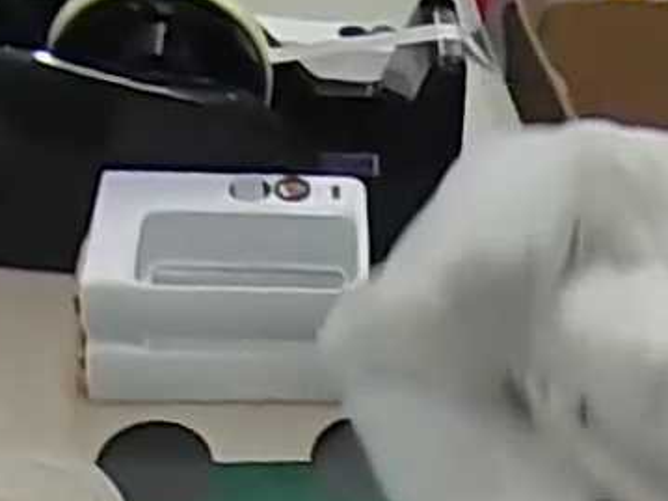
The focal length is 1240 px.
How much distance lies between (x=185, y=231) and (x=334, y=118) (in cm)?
8.9

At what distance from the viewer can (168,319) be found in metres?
0.417

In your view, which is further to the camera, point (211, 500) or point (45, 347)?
point (45, 347)

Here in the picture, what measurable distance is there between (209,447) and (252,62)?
5.81 inches

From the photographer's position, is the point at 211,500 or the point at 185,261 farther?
the point at 185,261

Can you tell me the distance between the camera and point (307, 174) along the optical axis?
1.493 feet

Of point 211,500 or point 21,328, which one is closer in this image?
point 211,500

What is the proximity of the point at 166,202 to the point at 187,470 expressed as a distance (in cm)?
9.6

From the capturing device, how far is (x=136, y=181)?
45.0cm

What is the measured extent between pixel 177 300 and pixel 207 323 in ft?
0.048

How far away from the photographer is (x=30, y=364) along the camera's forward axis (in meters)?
0.454

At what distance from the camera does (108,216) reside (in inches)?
17.65

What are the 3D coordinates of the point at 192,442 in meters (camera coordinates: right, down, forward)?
(-0.049, 0.066, 0.426)

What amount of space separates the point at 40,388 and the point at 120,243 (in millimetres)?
59

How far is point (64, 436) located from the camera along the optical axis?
0.431 m

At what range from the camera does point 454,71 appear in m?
0.457

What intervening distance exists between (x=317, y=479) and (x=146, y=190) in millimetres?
120

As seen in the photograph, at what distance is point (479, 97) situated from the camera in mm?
602

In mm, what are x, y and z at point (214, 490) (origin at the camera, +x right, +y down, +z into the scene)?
(-39, 79, 410)

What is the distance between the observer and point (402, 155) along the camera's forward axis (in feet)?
1.654

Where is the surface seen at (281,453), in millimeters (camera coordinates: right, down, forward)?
(-18, 69, 426)
